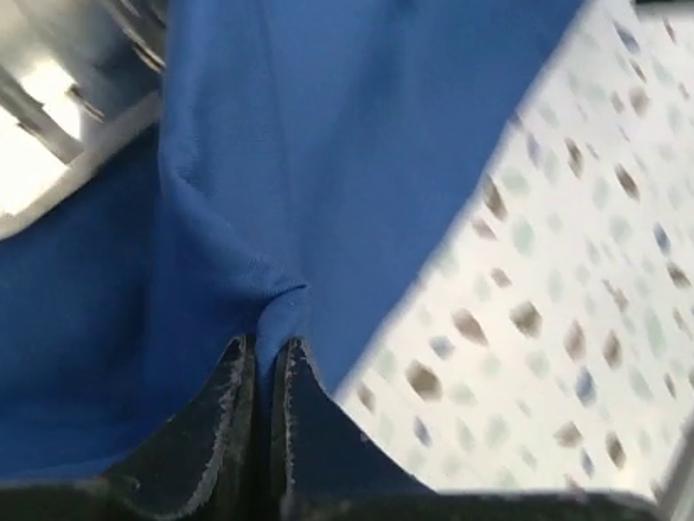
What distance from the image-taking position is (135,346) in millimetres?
256

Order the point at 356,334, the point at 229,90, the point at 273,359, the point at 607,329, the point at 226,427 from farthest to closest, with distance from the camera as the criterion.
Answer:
the point at 607,329
the point at 356,334
the point at 229,90
the point at 273,359
the point at 226,427

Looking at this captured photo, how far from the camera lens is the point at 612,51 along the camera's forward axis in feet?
1.444

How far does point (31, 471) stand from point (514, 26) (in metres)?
0.333

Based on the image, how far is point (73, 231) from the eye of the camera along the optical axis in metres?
0.254

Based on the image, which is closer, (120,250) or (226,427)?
(226,427)

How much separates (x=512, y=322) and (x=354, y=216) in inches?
4.72

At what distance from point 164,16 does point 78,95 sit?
2.13 inches

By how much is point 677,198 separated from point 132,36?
1.206 ft

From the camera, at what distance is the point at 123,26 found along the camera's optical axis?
27.4 centimetres

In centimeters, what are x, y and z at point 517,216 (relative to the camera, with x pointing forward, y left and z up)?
(38.0, -9.7, 2.5)

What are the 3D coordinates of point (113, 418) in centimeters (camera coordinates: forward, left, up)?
(24.3, 8.7, -5.9)

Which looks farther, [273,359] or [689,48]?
[689,48]

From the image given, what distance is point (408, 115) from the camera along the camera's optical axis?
331mm

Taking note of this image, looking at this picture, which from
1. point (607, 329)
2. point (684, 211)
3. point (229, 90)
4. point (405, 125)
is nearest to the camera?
point (229, 90)

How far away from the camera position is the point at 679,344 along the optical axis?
1.428 ft

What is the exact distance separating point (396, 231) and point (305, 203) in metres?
0.055

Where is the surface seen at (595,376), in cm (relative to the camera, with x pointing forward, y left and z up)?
(39.4, -14.5, -6.8)

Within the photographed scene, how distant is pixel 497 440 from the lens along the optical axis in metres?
0.352

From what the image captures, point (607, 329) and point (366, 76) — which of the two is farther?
point (607, 329)

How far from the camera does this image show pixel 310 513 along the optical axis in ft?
0.110

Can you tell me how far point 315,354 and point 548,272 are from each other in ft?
0.539

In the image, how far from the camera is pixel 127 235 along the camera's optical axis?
26.3cm
